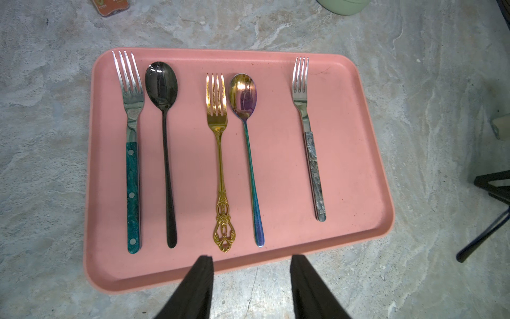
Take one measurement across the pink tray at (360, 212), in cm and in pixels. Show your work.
Real span ~ 39.1 cm
Opposite edges: (87, 178), (370, 118)
Span in the image = sqrt((370 - 87)**2 + (178 - 118)**2) = 289 px
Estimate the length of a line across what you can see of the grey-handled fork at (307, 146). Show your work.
Real span ~ 23.3 cm
Opposite edges: (298, 56), (315, 217)
Span in the image = sqrt((315 - 298)**2 + (217 - 56)**2) = 162 px
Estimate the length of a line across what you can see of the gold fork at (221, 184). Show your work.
Real span ~ 21.9 cm
Opposite edges: (215, 76), (225, 252)
Span in the image = sqrt((225 - 215)**2 + (252 - 76)**2) = 176 px
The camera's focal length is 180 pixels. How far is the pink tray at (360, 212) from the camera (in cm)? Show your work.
Depth = focal length * real span / span in the image = 180 * 39.1 / 289 = 24.4 cm
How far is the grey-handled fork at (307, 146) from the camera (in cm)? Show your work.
Depth = focal length * real span / span in the image = 180 * 23.3 / 162 = 25.9 cm
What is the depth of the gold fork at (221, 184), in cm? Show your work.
Depth = focal length * real span / span in the image = 180 * 21.9 / 176 = 22.4 cm
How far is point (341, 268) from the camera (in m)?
0.236
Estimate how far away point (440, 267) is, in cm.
26.6
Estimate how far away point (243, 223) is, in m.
0.222
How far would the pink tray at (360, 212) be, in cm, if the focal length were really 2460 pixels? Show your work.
Depth = focal length * real span / span in the image = 2460 * 39.1 / 289 = 332.8 cm
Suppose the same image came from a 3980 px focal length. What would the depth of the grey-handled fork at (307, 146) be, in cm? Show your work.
Depth = focal length * real span / span in the image = 3980 * 23.3 / 162 = 572.4 cm
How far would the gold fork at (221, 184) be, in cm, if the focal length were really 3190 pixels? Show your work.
Depth = focal length * real span / span in the image = 3190 * 21.9 / 176 = 396.9 cm
